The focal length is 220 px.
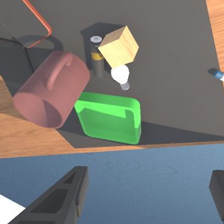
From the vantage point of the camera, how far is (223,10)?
0.242 m

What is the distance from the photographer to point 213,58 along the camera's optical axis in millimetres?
288

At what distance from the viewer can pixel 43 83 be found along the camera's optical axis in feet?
1.035

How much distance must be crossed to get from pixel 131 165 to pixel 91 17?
191.5 centimetres

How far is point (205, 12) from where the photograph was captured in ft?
0.818

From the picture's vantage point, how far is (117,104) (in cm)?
39.1

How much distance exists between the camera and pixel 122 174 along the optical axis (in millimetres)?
2296

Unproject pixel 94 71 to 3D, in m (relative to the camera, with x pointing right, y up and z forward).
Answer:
(-0.027, 0.064, 0.354)

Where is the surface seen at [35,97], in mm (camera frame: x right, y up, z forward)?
(-124, 23, 375)

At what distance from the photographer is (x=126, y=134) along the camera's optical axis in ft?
1.574

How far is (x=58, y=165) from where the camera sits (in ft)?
8.548

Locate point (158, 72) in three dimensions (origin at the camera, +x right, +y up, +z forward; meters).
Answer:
(0.074, 0.062, 0.336)

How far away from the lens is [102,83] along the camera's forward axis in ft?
1.289

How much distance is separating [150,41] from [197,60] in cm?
7.3

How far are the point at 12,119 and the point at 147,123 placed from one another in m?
0.366
